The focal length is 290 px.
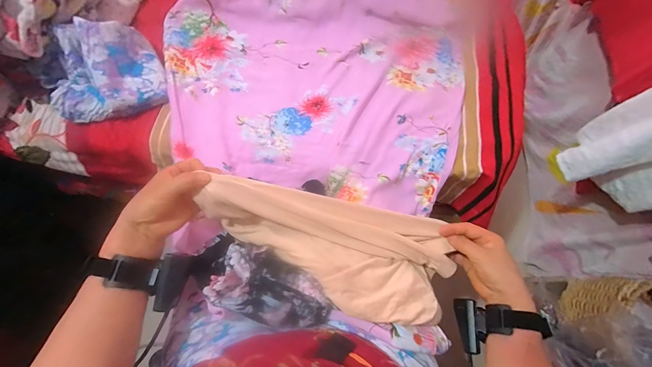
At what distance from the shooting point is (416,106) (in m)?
0.53

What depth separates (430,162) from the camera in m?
0.49

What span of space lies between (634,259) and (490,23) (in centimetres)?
55.2

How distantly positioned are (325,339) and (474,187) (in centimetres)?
40.4

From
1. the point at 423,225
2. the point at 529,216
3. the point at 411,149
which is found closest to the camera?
the point at 423,225

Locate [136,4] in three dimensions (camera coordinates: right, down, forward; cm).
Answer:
(-38.9, -36.9, 59.6)

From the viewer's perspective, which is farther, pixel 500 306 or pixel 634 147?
pixel 634 147

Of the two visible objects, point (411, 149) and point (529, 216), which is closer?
point (411, 149)

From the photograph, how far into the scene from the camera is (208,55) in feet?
1.90

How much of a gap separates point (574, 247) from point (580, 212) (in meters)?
0.09

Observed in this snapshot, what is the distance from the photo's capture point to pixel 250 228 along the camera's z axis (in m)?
0.42

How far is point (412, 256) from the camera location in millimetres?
432

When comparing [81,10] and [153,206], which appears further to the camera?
[81,10]

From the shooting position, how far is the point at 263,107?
53.7cm

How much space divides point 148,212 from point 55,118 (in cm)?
35.3

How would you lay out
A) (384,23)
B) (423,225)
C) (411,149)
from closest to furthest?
(423,225) → (411,149) → (384,23)

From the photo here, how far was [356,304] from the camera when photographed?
1.243 feet

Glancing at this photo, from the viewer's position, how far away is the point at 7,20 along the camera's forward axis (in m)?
0.43

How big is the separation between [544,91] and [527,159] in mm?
211

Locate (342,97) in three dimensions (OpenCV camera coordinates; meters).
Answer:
(0.031, -0.160, 0.537)

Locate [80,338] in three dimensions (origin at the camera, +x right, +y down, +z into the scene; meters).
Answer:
(-0.262, 0.165, 0.308)

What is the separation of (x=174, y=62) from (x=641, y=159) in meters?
0.83

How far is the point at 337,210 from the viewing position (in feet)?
1.40
